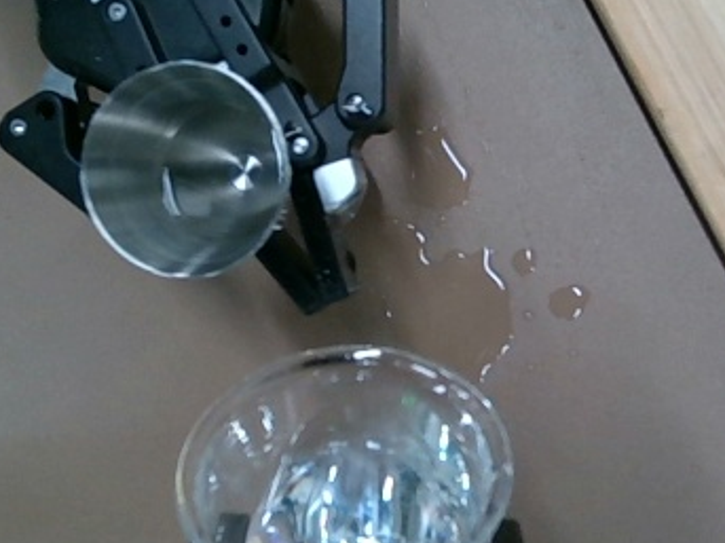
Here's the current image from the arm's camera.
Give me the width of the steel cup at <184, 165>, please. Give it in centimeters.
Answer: Roughly 4.4 centimeters.
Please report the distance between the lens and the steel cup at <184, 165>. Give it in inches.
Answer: It's roughly 7.0 inches from the lens.
